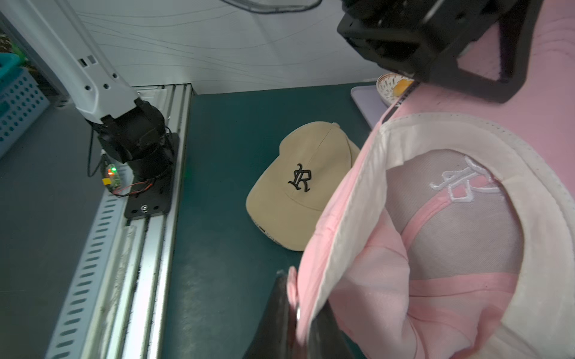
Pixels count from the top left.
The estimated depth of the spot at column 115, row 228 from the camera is 13.9 in.
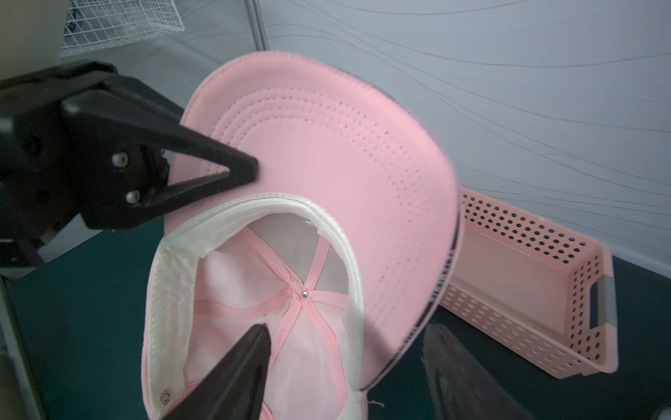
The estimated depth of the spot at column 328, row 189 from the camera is 5.4 in.
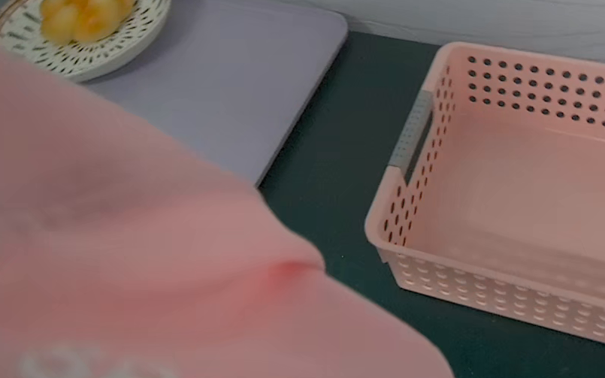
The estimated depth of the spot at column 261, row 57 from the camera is 25.6 in.
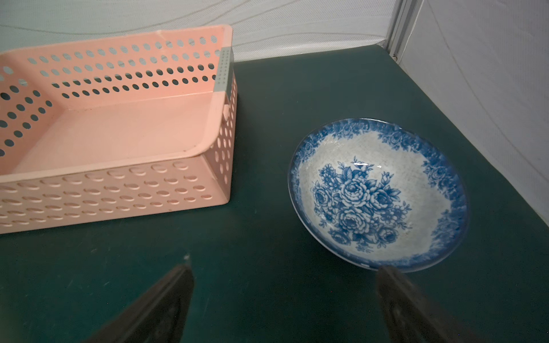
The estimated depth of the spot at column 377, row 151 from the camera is 7.6 in.
